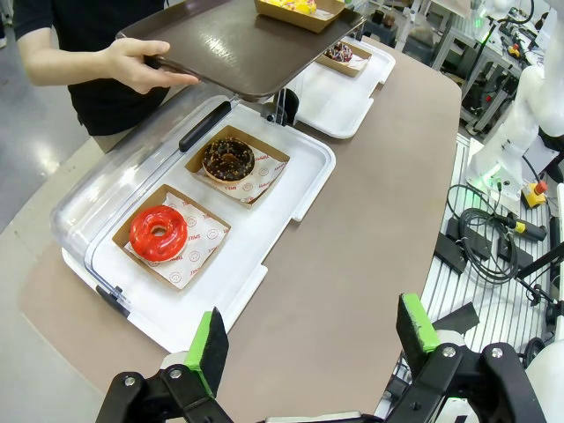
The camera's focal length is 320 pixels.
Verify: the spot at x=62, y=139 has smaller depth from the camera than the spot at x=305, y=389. no
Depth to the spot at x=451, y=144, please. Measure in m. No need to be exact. 0.72 m
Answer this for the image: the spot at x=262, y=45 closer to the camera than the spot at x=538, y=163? yes
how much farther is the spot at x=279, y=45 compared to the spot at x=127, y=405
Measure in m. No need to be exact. 0.38 m
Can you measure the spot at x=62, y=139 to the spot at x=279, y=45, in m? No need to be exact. 1.79 m
